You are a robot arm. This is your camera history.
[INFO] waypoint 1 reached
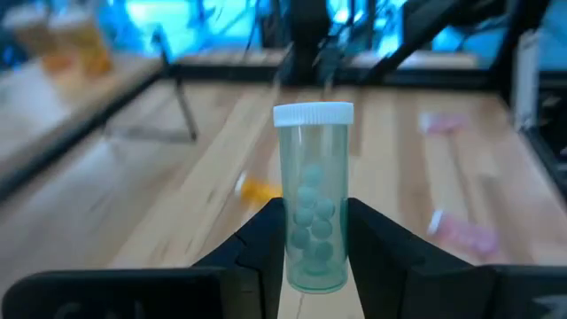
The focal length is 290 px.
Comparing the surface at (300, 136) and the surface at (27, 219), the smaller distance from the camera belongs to the surface at (300, 136).
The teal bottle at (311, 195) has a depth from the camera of 0.088 metres.
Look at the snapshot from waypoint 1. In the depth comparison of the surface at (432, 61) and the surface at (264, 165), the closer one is the surface at (264, 165).
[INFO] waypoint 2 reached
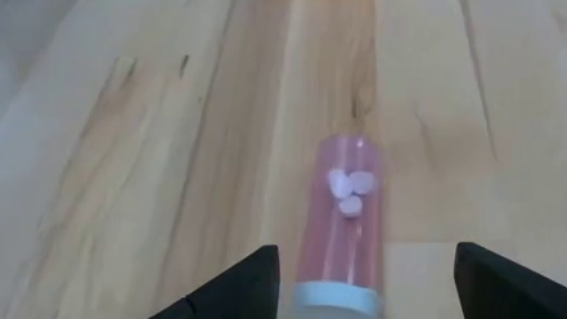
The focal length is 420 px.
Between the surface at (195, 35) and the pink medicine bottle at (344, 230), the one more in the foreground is the pink medicine bottle at (344, 230).
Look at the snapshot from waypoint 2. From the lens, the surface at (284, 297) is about 0.133 metres away.
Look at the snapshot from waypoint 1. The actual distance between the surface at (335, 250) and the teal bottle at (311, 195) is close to 0.020 metres.
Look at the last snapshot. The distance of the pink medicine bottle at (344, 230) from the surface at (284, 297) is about 0.030 metres.
